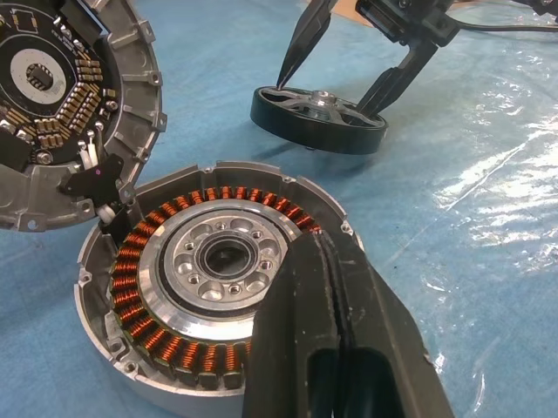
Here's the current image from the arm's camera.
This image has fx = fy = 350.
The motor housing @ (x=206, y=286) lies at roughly 4 in from the camera.
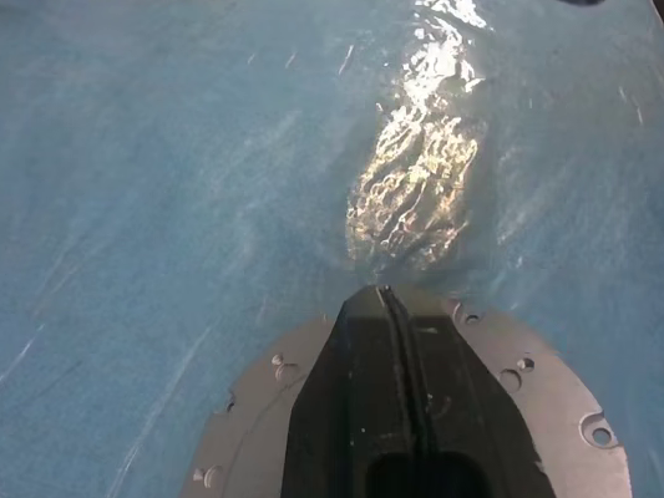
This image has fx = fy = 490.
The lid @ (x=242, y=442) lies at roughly 4 in from the camera.
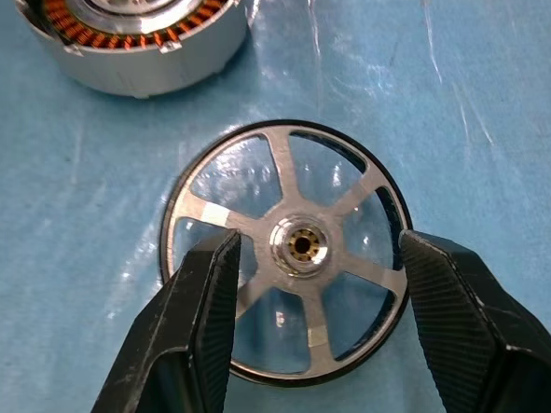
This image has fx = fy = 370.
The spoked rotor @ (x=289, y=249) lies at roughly 4 in from the camera.
